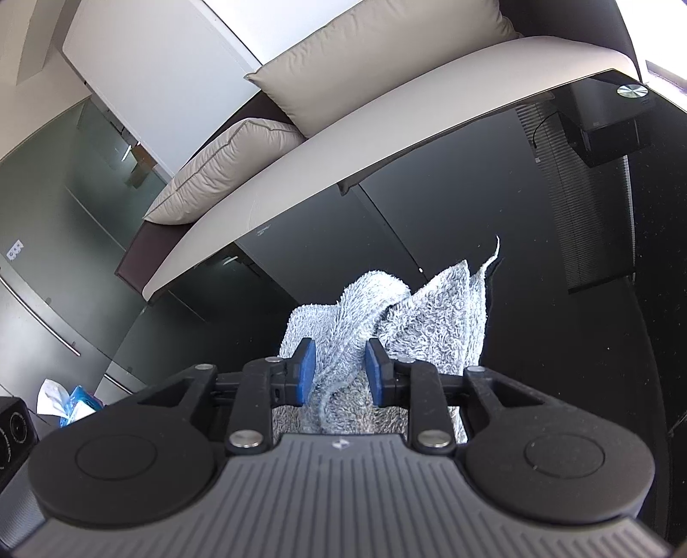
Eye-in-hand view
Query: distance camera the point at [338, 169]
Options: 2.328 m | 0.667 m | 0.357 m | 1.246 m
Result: 0.667 m
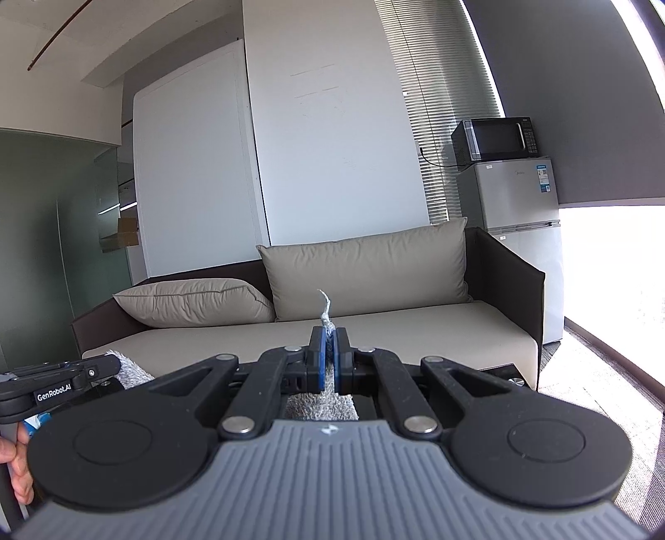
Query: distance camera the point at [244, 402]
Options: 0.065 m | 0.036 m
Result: 0.065 m
